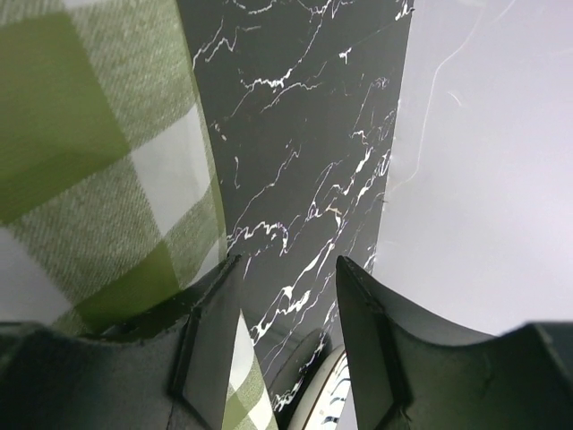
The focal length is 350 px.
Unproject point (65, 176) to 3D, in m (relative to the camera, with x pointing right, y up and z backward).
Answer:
(-0.045, 0.008, -0.069)

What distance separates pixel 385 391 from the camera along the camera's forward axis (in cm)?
7.5

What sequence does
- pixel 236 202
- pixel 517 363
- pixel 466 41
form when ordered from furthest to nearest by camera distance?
pixel 466 41, pixel 236 202, pixel 517 363

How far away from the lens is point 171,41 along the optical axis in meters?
0.084

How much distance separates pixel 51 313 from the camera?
0.244ft

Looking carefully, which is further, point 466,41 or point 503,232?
point 503,232

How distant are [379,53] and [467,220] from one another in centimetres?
20.6

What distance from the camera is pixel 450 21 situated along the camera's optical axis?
26.8 centimetres

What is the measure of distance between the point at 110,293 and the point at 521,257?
38.1 cm

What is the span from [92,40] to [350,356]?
0.111m

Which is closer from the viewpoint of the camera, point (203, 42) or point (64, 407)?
point (64, 407)

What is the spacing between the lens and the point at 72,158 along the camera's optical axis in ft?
0.227

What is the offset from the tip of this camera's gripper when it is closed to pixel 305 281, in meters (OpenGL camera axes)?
(0.013, -0.024, -0.092)

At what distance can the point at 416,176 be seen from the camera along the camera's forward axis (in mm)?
357

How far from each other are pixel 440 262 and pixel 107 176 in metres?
0.396

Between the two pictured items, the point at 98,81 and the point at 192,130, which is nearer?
the point at 98,81

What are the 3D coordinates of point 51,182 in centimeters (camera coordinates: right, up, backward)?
(-4.6, 0.7, -6.7)

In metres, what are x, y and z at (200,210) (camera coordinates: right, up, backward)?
(-0.029, 0.003, -0.114)

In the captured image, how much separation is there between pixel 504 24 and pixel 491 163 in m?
0.112

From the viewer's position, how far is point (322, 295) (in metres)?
0.291

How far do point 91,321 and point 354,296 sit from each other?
0.236 ft

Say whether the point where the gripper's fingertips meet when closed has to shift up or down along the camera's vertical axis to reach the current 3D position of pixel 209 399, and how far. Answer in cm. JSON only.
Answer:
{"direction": "down", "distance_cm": 3.0}

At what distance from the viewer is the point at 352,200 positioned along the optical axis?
283mm

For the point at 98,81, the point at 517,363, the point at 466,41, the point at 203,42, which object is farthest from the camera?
the point at 466,41

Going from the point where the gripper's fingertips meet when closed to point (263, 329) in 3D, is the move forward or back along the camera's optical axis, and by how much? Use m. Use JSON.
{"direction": "forward", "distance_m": 0.053}

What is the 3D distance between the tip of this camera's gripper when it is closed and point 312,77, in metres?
0.088

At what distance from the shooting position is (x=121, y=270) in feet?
0.289
